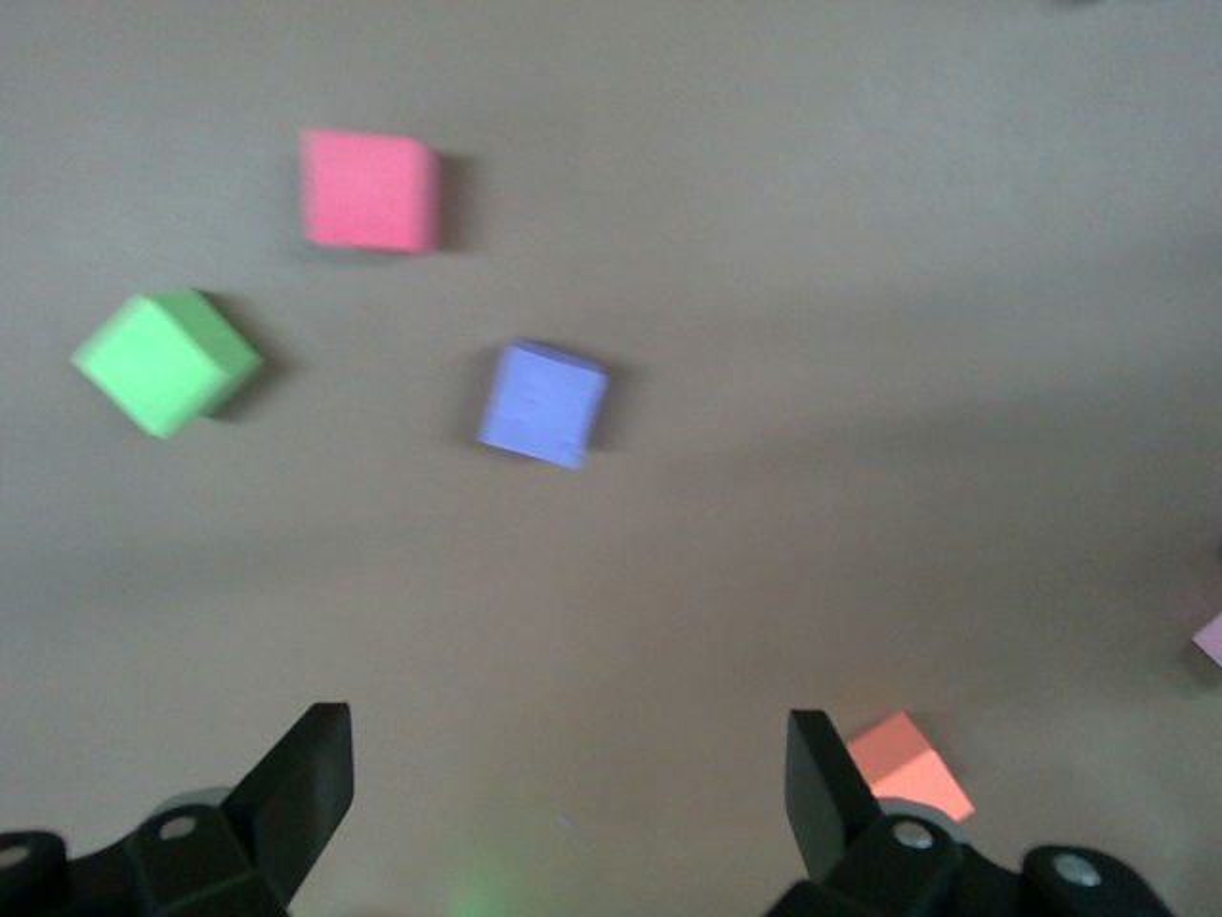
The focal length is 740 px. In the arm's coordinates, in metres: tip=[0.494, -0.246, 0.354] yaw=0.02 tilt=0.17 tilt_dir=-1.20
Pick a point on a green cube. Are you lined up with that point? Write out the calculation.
Green cube: pixel (167, 358)
Going straight down, the gripper lands at: (570, 449)
Error right in the picture ≈ -0.232 m
Error up in the picture ≈ 0.064 m
Picture right, in the arm's axes = (cos(yaw), sin(yaw)) = (cos(0.02), sin(0.02)) = (1.000, 0.020)
Picture up, in the arm's axes = (-sin(yaw), cos(yaw)) = (-0.020, 1.000)
Move = error right * picture right + error up * picture up = -0.232 * (1.000, 0.020) + 0.064 * (-0.020, 1.000) = (-0.233, 0.059) m
New position = tip + move = (0.494, -0.246) + (-0.233, 0.059) = (0.261, -0.187) m
Distance to move = sqrt((-0.233)^2 + 0.059^2) = 0.240 m
Lined up (within 0.02 m)? 0.240 >= 0.02, so no
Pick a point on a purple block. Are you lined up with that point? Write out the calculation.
Purple block: pixel (548, 390)
Going straight down, the gripper lands at: (570, 449)
Error right in the picture ≈ -0.011 m
Error up in the picture ≈ 0.036 m
Picture right, in the arm's axes = (cos(yaw), sin(yaw)) = (cos(0.02), sin(0.02)) = (1.000, 0.020)
Picture up, in the arm's axes = (-sin(yaw), cos(yaw)) = (-0.020, 1.000)
Move = error right * picture right + error up * picture up = -0.011 * (1.000, 0.020) + 0.036 * (-0.020, 1.000) = (-0.012, 0.036) m
New position = tip + move = (0.494, -0.246) + (-0.012, 0.036) = (0.482, -0.210) m
Distance to move = sqrt((-0.012)^2 + 0.036^2) = 0.038 m
Lined up (within 0.02 m)? 0.038 >= 0.02, so no
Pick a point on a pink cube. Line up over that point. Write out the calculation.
Pink cube: pixel (367, 182)
Going straight down, the gripper lands at: (570, 449)
Error right in the picture ≈ -0.107 m
Error up in the picture ≈ 0.156 m
Picture right, in the arm's axes = (cos(yaw), sin(yaw)) = (cos(0.02), sin(0.02)) = (1.000, 0.020)
Picture up, in the arm's axes = (-sin(yaw), cos(yaw)) = (-0.020, 1.000)
Move = error right * picture right + error up * picture up = -0.107 * (1.000, 0.020) + 0.156 * (-0.020, 1.000) = (-0.110, 0.154) m
New position = tip + move = (0.494, -0.246) + (-0.110, 0.154) = (0.384, -0.092) m
Distance to move = sqrt((-0.110)^2 + 0.154^2) = 0.189 m
Lined up already (within 0.02 m)? 0.189 >= 0.02, so no
